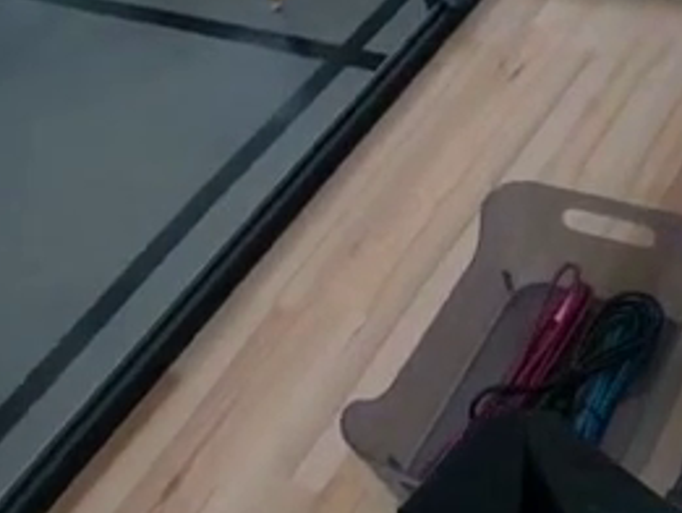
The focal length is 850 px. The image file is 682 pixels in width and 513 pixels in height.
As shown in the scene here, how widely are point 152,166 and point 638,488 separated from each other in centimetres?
236.6

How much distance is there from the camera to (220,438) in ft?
1.79

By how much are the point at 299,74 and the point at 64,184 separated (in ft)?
2.34

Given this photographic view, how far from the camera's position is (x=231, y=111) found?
243.8cm

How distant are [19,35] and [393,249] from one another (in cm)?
280.8

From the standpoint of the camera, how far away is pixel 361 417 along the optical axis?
433mm

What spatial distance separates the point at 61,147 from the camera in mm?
2552

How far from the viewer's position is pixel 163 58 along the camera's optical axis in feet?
8.93

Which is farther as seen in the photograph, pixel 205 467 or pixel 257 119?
pixel 257 119

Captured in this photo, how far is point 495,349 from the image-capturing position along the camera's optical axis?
0.52 m

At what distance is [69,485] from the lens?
0.56 m

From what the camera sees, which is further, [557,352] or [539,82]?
[539,82]

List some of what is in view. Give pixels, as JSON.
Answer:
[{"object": "maroon cable", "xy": [534, 344]}, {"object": "teal cable", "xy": [612, 344]}]

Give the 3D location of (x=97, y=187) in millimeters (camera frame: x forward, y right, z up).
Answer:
(2377, -641, 181)

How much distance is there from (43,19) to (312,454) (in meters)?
2.93

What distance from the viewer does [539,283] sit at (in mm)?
540

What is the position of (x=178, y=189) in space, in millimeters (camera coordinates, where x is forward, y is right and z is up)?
(2267, -409, 168)

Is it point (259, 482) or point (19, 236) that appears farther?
point (19, 236)
